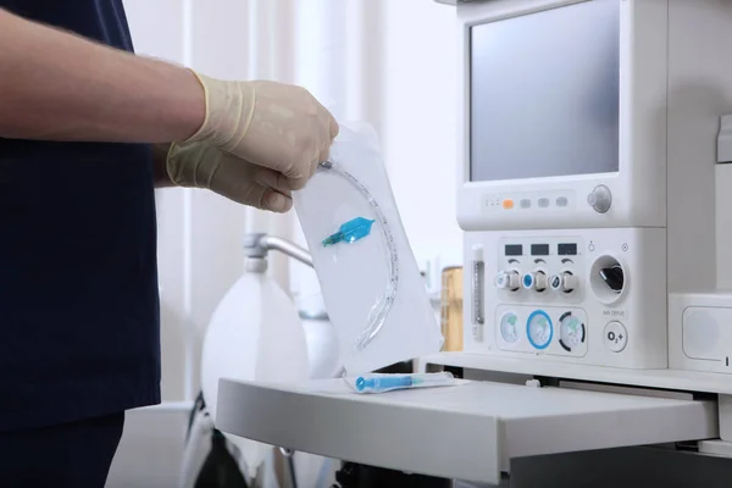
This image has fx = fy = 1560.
What does the latex glove at (267, 126) measure across?
Options: 0.06 m | 0.10 m
0.10 m
I'm trying to figure out if the endotracheal tube or the machine drawer is closer to the camera. Which?
Options: the machine drawer | the endotracheal tube
the machine drawer
how wide the sterile package at (366, 259) is?
Options: 0.12 m | 0.08 m
0.12 m
How far is the white plastic casing at (588, 304) to the endotracheal tube at (392, 259)?
Options: 0.31 m | 0.15 m
0.31 m
The syringe — how long is it?
Options: 0.12 m | 0.19 m
0.12 m
